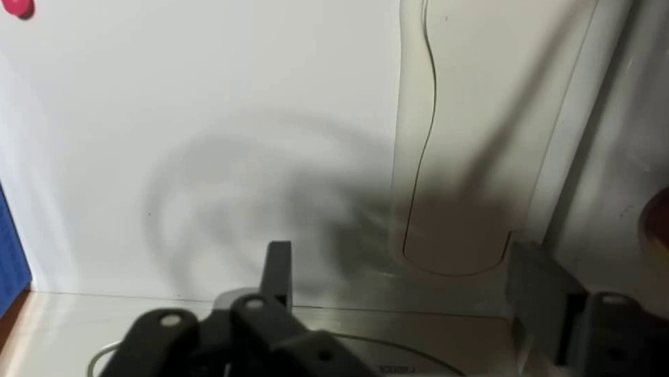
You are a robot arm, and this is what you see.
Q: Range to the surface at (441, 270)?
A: Roughly 48.5 cm.
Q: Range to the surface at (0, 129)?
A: Roughly 41.3 cm.
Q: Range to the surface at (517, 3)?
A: Roughly 36.6 cm.
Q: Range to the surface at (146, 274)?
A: Roughly 49.2 cm.
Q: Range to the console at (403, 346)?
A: Roughly 49.2 cm.
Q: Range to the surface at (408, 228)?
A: Roughly 46.1 cm.
